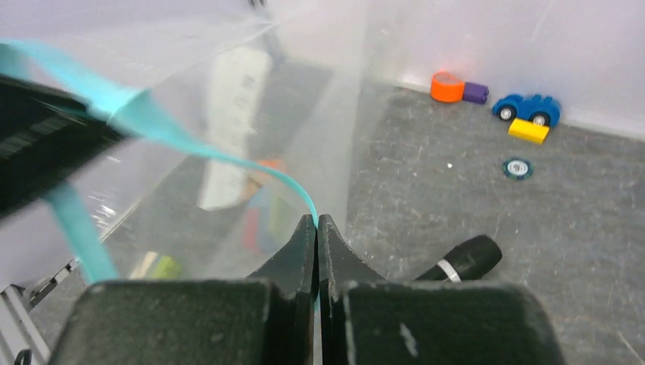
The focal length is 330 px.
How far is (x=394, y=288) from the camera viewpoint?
34 mm

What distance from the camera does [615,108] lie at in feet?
1.58

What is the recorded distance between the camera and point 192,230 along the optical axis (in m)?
0.55

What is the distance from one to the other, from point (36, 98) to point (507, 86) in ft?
2.04

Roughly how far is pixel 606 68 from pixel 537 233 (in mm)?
256

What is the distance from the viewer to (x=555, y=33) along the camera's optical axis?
45.9cm

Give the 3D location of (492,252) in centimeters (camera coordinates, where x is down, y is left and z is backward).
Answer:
(7.9, -19.9, -38.0)

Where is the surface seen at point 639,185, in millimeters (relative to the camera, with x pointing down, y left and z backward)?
(2, -417, -428)

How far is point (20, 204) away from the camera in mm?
141

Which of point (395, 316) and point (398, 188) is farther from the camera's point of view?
point (398, 188)

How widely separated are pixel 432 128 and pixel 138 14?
56.9cm

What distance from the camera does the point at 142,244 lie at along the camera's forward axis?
56.0 centimetres

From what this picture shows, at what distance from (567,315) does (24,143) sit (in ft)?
1.59

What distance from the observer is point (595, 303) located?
0.36 metres

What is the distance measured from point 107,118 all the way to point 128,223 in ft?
1.67

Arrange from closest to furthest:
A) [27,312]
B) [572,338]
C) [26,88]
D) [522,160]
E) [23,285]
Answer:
[26,88] → [572,338] → [522,160] → [27,312] → [23,285]

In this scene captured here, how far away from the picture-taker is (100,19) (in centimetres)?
54.6

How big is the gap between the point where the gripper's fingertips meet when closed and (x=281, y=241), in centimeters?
37.9

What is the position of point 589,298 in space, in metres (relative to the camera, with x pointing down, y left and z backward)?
(0.129, -0.300, -0.365)

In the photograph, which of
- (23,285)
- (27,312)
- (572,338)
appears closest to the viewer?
(572,338)

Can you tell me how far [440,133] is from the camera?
557 mm

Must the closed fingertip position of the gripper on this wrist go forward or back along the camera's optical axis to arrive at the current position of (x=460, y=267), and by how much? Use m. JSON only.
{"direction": "forward", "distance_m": 0.229}

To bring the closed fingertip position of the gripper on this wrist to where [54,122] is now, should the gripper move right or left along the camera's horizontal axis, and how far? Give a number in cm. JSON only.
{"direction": "left", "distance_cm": 11.9}

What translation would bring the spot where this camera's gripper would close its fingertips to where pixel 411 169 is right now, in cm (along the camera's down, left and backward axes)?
(-3.9, -14.7, -37.5)

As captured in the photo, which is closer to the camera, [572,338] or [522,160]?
[572,338]

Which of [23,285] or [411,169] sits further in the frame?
[23,285]

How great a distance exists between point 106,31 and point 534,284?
0.75m
